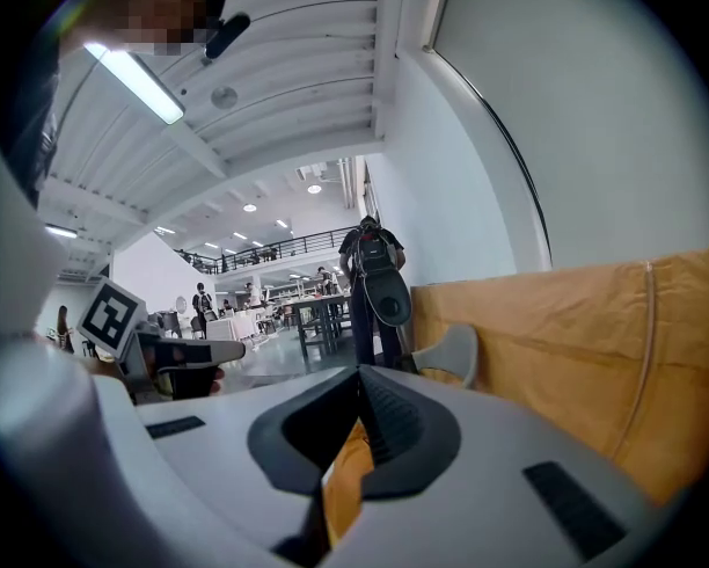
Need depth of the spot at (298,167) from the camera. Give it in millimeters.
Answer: 1806 mm
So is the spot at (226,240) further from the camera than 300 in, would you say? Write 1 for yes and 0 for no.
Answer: 0
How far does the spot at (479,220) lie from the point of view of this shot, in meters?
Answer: 0.641 m
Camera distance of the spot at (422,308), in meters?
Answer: 1.401 m
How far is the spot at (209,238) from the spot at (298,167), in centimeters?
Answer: 453.2 cm
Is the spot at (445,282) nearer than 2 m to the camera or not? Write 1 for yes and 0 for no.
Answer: 1
